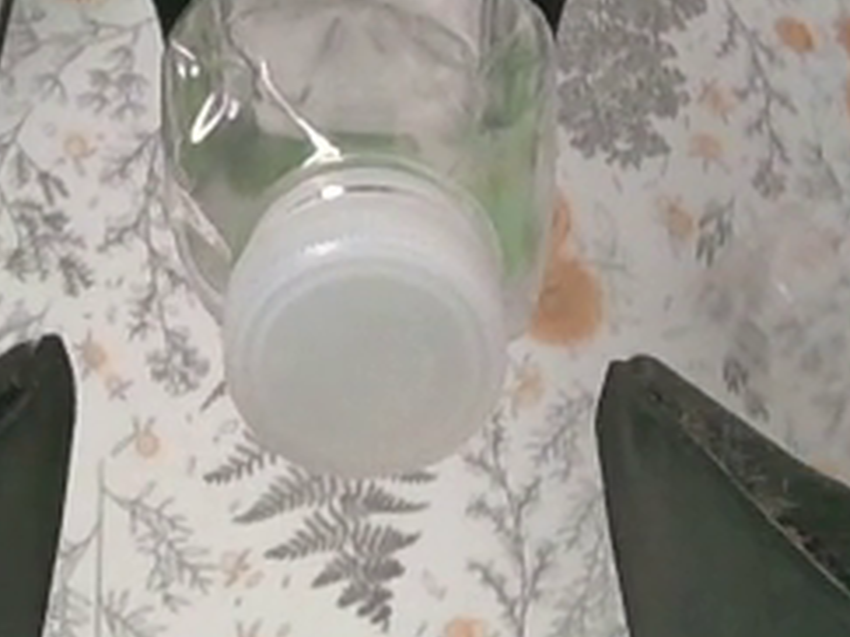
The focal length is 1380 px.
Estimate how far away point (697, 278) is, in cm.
62.5
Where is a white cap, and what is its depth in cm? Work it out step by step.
Pixel: (369, 285)
Edge pixels: (365, 166), (365, 474)
Size in pixels = 474 - 166 = 308 px
Real size ≈ 3.6 cm
Depth = focal length * real size / size in pixels = 1380 * 3.6 / 308 = 16.1 cm
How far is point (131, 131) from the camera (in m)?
0.603
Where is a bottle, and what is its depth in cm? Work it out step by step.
Pixel: (362, 54)
Edge pixels: (169, 166), (550, 166)
Size in pixels = 550 - 169 = 381 px
Real size ≈ 5.5 cm
Depth = focal length * real size / size in pixels = 1380 * 5.5 / 381 = 19.9 cm
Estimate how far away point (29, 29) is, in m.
0.617
